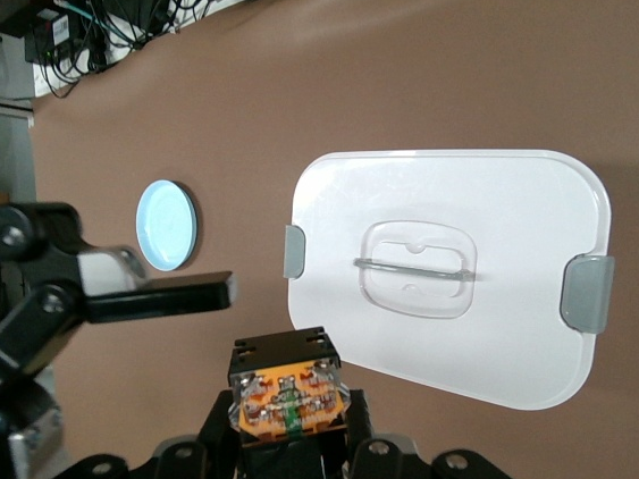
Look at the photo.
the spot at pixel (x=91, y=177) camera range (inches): 43
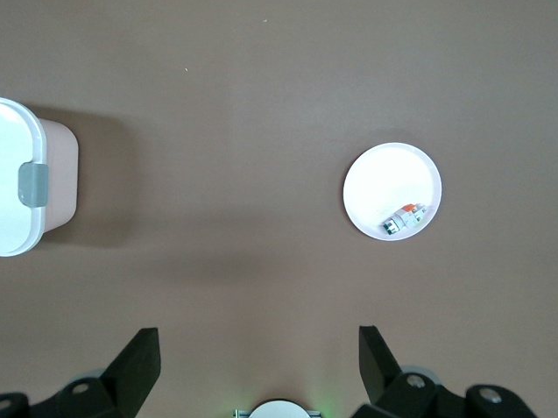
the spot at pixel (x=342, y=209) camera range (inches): 26
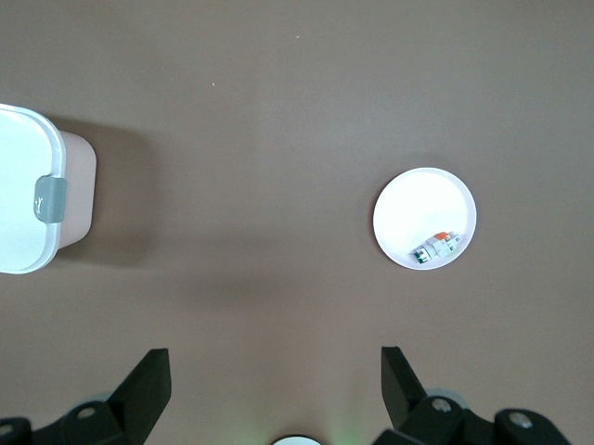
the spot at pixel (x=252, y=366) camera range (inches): 27
